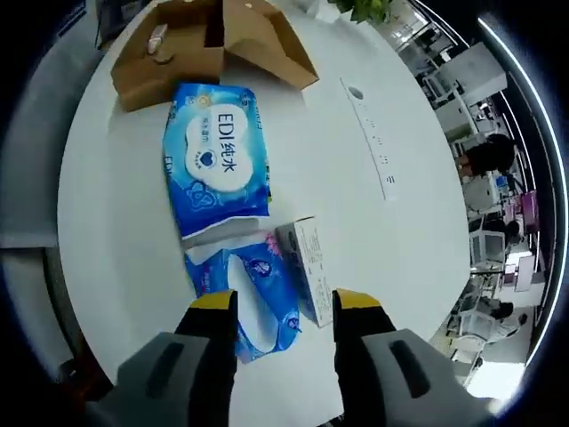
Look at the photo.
what depth is the small white carton at pixel (307, 267) at
(Unit: centimetres) -> 17.2 cm
what depth is the large blue wipes pack at pixel (213, 165) at
(Unit: centimetres) -> 18.2 cm
what depth is point (132, 214) at
(Unit: centimetres) -> 17.3 cm
